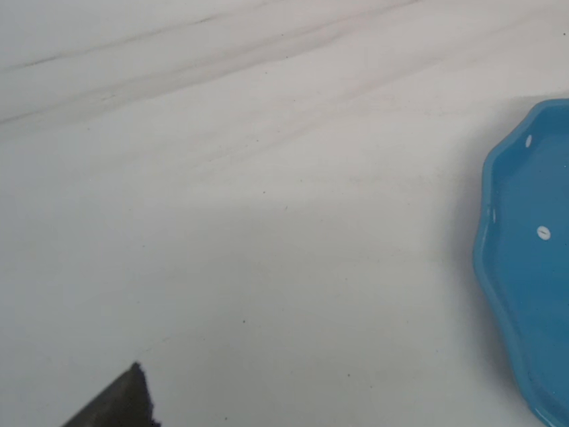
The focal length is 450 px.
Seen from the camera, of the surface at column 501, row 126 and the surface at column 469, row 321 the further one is the surface at column 501, row 126.
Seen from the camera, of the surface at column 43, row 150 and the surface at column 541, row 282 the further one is the surface at column 43, row 150.
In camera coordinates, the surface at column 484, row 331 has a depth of 201 mm.
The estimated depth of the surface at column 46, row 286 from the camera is 219 mm.
